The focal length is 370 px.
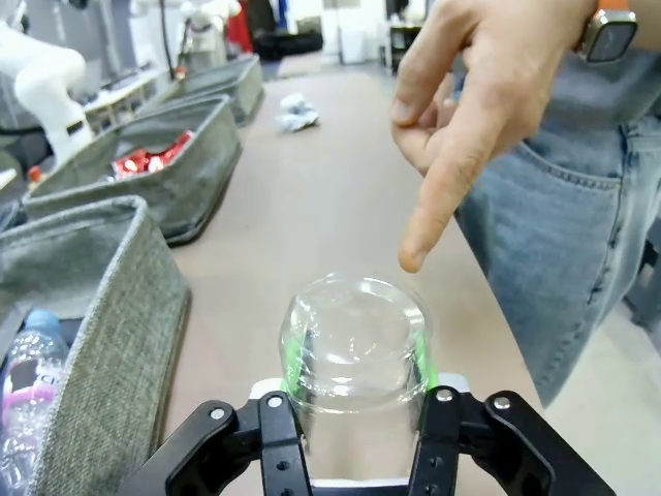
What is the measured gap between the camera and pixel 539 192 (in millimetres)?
335

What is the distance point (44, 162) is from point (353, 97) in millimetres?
2636

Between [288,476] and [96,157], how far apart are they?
1.918ft

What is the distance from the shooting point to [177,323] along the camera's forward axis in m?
0.263

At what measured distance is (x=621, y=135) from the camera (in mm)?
249

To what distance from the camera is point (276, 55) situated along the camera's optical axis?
206.3 cm

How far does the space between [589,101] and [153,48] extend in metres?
2.825

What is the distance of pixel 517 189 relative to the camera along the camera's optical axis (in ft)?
1.168

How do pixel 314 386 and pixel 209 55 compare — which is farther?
pixel 209 55

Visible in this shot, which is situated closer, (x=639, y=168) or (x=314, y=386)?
(x=314, y=386)

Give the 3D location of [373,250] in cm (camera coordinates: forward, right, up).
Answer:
(32.5, 3.8, 0.6)

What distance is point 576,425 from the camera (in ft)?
3.364

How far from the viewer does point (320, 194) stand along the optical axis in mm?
415

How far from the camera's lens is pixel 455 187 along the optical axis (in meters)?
0.153

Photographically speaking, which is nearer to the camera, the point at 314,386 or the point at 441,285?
the point at 314,386

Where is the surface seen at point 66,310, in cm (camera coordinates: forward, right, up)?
(29.4, -24.6, -4.9)

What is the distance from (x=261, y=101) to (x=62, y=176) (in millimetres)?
483

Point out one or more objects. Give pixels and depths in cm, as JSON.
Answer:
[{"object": "cup", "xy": [356, 326], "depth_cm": 13.8}]
